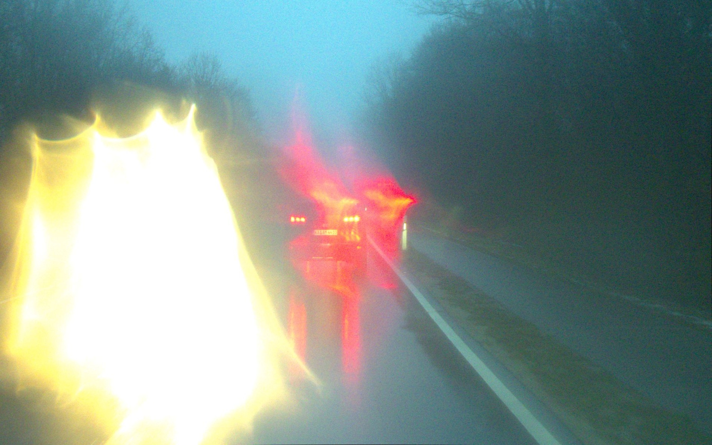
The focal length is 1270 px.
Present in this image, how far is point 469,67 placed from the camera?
157ft

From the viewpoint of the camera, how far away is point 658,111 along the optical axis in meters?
35.1

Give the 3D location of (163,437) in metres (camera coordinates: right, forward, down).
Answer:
(-1.23, 8.24, 1.42)

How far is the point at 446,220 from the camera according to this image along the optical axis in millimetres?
39201

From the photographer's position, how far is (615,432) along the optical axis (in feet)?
29.1

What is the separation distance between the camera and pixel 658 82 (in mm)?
34821

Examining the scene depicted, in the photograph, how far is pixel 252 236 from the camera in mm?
25431

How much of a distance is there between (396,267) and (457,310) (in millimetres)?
7293

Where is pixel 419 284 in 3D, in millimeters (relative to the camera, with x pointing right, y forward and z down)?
(1186, 22769, 1184)

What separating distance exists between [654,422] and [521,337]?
4.98m

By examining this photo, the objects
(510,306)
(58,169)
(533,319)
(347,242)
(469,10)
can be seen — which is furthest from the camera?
(58,169)

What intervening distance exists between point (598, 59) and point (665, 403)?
93.8 ft

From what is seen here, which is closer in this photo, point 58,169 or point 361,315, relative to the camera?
point 361,315

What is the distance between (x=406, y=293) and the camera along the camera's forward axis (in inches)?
998

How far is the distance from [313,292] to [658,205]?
13.7 m

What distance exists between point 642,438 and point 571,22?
29453 mm

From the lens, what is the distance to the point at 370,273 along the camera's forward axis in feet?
83.7

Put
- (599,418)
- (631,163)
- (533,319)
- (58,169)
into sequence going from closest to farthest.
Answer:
(599,418) → (533,319) → (631,163) → (58,169)

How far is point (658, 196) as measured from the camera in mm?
35478

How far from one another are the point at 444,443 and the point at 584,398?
232 cm

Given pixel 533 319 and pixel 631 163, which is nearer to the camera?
pixel 533 319

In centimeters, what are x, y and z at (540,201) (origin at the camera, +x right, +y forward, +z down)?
(709, 4823, -61)

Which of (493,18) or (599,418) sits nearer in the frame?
(599,418)
